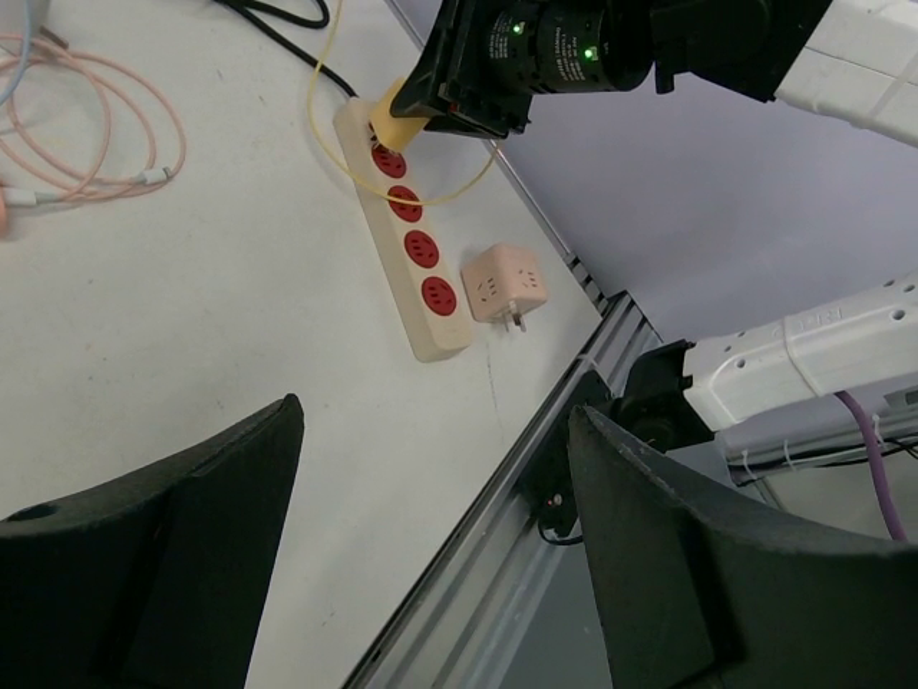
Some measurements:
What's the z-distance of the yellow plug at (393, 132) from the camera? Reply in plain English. Roughly 475 mm from the viewpoint.
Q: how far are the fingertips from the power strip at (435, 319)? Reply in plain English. Distance is 323 mm.
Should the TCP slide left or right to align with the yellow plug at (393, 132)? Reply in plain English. Easy: left.
